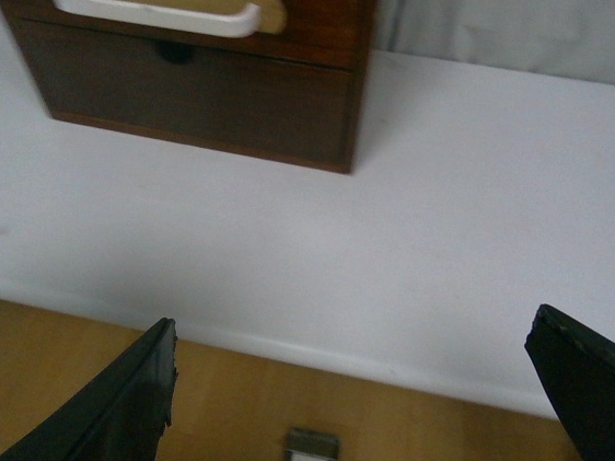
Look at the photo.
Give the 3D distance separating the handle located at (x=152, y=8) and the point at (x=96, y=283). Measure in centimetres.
The handle located at (x=152, y=8) and the point at (x=96, y=283) are 22.3 cm apart.
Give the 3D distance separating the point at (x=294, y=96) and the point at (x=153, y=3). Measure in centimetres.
The point at (x=294, y=96) and the point at (x=153, y=3) are 13.8 cm apart.
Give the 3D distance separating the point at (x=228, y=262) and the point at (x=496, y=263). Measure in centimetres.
The point at (x=228, y=262) and the point at (x=496, y=263) are 24.5 cm apart.
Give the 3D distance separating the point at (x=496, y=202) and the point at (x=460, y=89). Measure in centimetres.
The point at (x=496, y=202) and the point at (x=460, y=89) are 21.1 cm apart.
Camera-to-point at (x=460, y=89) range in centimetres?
From the lens, the point at (x=460, y=89) is about 59.1 cm away.
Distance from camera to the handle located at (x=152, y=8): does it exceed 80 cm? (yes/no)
No.
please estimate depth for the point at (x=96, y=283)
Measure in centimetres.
The distance between the lens and the point at (x=96, y=283) is 36.1 cm.
